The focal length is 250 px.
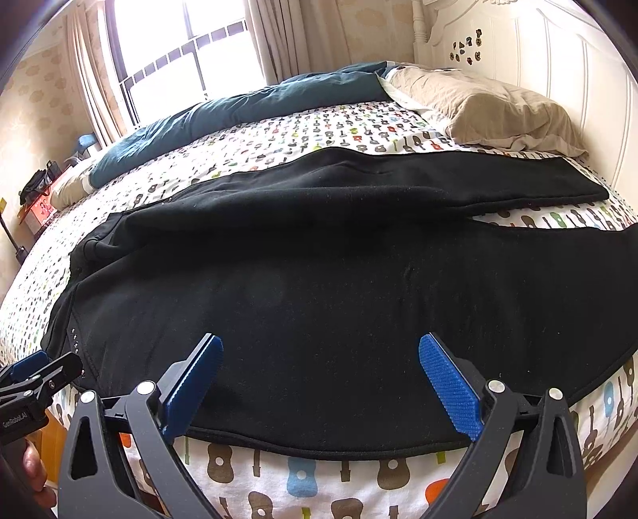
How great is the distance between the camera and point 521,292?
0.136 meters

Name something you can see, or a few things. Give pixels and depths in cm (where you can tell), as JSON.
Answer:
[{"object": "headboard", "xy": [558, 80]}, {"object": "pillow", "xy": [499, 112], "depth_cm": 27.2}]

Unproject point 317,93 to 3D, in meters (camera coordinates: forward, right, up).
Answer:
(0.609, -0.018, 0.532)

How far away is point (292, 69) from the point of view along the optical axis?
1.136 metres

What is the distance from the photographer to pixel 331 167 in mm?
263

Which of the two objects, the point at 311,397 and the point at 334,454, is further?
the point at 311,397

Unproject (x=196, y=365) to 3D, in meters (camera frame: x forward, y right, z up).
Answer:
(0.084, -0.052, -0.040)

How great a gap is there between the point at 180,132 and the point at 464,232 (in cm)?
84.2

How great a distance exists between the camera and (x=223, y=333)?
0.154 m

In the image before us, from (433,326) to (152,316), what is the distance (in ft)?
0.711

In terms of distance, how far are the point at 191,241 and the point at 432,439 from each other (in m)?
0.253

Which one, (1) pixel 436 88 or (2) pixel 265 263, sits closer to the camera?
(2) pixel 265 263

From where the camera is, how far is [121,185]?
0.545 m

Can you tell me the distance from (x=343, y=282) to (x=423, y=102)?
48.2cm

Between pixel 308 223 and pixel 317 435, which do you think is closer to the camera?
pixel 317 435

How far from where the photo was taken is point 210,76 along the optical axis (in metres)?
1.234

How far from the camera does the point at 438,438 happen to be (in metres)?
0.093

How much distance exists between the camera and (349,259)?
182 mm
